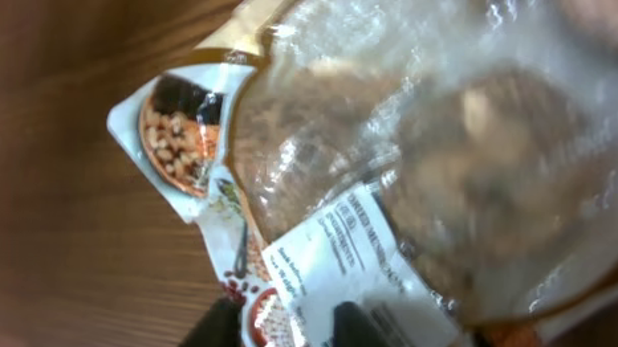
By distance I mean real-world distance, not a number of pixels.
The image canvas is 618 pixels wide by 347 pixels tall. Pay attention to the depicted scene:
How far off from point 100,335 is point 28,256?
83mm

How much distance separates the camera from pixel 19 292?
0.26 m

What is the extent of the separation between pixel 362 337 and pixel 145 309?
5.97 inches

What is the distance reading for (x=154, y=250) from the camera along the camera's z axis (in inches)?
7.65

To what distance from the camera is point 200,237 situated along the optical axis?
0.18 meters

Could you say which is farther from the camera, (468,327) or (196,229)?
(196,229)

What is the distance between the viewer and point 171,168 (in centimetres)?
13.8

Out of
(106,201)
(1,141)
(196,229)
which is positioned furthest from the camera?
(1,141)

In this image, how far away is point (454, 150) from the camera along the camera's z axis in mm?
104

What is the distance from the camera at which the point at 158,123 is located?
0.458 ft

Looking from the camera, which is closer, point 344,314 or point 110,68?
point 344,314

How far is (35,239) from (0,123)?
94mm

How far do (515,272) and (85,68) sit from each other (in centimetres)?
23.3

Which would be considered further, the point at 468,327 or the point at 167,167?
the point at 167,167

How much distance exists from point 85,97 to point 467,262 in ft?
0.71

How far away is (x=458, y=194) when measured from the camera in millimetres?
102

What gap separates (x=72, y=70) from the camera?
24.1 cm

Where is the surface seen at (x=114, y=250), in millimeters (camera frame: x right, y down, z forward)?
(-96, 38, 209)

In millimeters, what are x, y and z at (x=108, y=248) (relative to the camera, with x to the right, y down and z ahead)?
(-101, 38, 212)

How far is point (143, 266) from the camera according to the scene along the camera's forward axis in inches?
7.78

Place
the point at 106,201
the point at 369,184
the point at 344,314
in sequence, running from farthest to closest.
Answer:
the point at 106,201
the point at 369,184
the point at 344,314

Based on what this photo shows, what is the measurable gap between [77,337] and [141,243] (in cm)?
7.2

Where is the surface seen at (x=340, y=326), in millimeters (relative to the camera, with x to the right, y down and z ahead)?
(6, 29, 82)
